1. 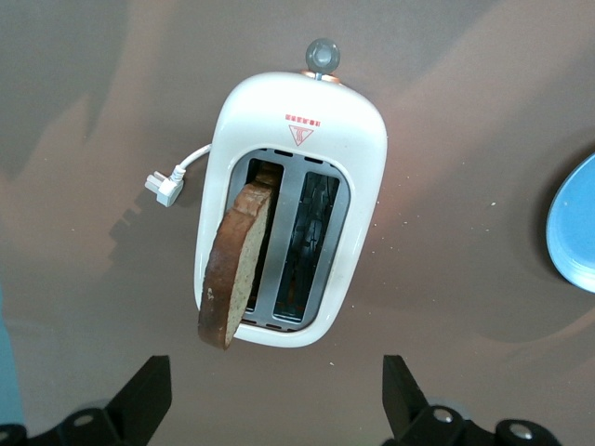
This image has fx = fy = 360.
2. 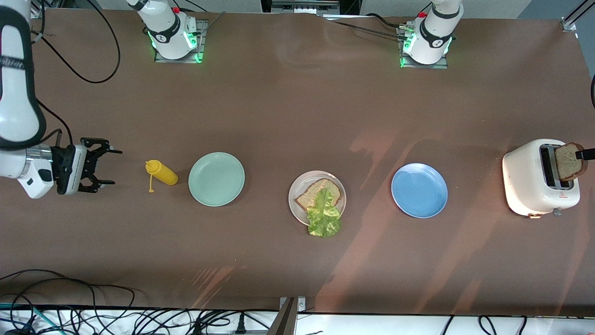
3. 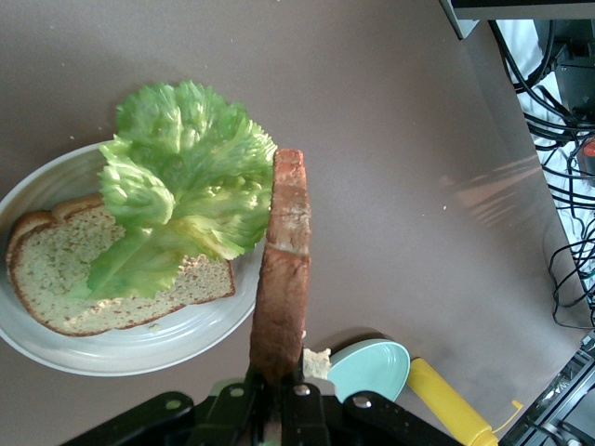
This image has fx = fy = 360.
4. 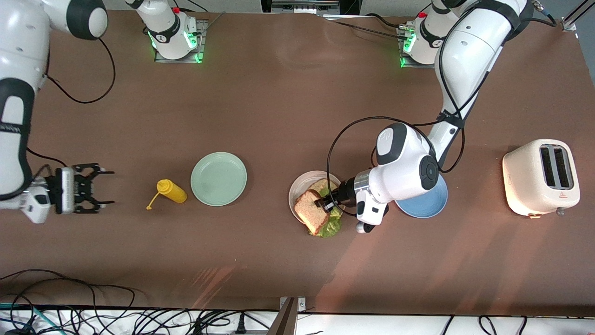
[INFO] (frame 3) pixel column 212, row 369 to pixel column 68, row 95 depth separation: 16.6 cm
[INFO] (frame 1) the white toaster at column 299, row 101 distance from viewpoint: 23.8 cm
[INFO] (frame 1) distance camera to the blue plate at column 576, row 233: 42.5 cm
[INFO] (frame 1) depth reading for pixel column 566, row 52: 36.3 cm
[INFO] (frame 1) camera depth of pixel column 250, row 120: 24.3 cm
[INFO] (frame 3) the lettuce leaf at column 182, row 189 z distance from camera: 23.2 cm
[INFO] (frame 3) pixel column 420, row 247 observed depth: 47.2 cm
